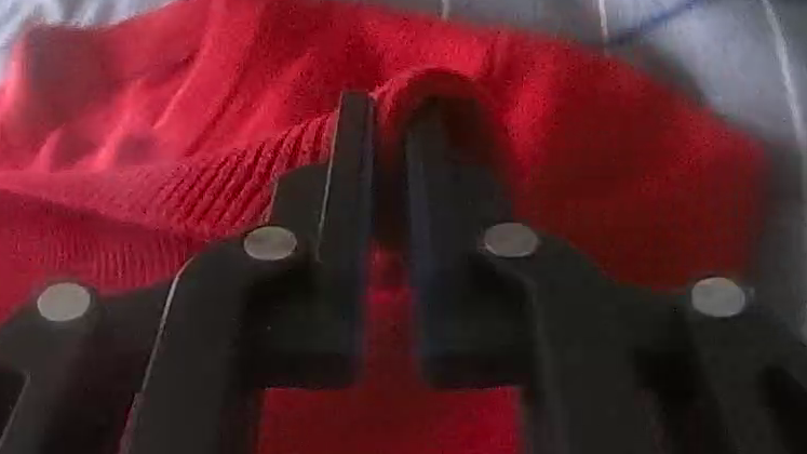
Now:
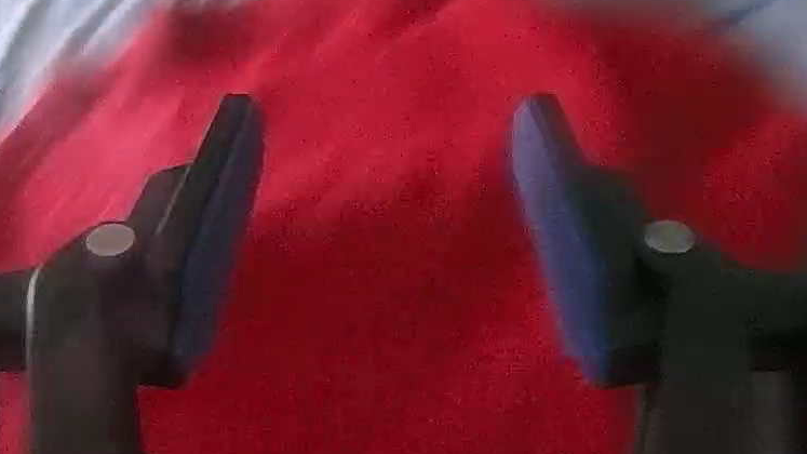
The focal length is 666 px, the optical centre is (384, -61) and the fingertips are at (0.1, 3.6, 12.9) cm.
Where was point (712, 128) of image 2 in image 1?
[613, 149]
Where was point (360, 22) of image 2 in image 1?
[230, 41]
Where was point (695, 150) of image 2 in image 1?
[593, 175]
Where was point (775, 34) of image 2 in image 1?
[683, 39]
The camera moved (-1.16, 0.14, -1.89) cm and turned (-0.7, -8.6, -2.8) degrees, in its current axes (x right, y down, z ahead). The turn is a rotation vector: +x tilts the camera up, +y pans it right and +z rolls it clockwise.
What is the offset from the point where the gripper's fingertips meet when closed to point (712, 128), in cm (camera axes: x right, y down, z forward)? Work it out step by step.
Match in image 1: (613, 149)
Lens distortion: too large to triangulate
Estimated depth ≈ 15.1 cm
Right of the camera ≈ 8.4 cm
Down from the camera ≈ 4.8 cm
Offset = (right, down, depth) - fingertips = (8.4, 4.8, 15.1) - (0.1, 3.6, 12.9) = (8.3, 1.2, 2.2) cm
Is that point where the fingertips would close? no
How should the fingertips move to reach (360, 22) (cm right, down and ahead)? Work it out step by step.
Match in image 1: (230, 41)
Lens distortion: too large to triangulate
Estimated depth ≈ 24.5 cm
Right of the camera = (x - centre x) × depth / focal length = (360 - 384) × 24.5 / 666 = -0.9 cm
Down from the camera = (y - centre y) × depth / focal length = (22 - (-61)) × 24.5 / 666 = 3.1 cm
Offset = (right, down, depth) - fingertips = (-0.9, 3.1, 24.5) - (0.1, 3.6, 12.9) = (-1.0, -0.5, 11.6) cm
Is that point where the fingertips would close? no
